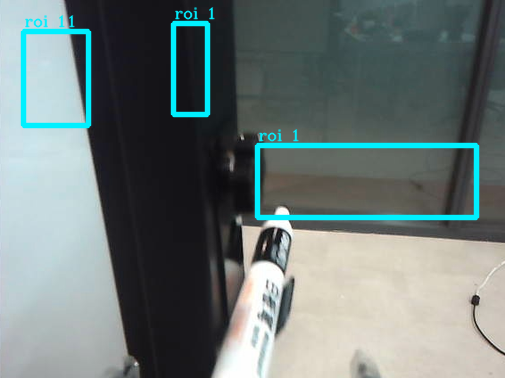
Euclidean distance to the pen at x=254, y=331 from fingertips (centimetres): 2
